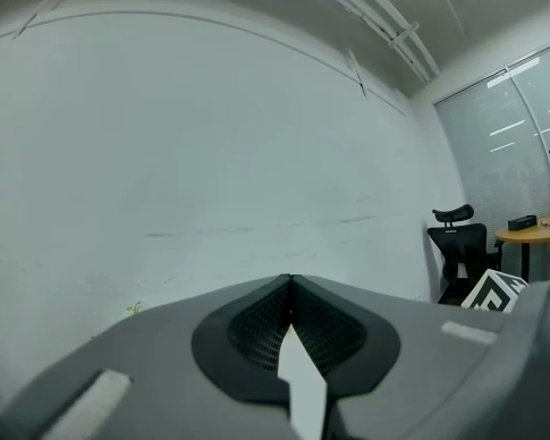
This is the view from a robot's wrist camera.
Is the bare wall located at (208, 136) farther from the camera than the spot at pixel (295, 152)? No.
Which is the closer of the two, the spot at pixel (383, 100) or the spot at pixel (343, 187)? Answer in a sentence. Comparing the spot at pixel (383, 100) with the spot at pixel (343, 187), the nearer to the camera is the spot at pixel (343, 187).
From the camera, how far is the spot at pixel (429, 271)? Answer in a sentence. The distance between the lens and the spot at pixel (429, 271) is 113.9 cm.
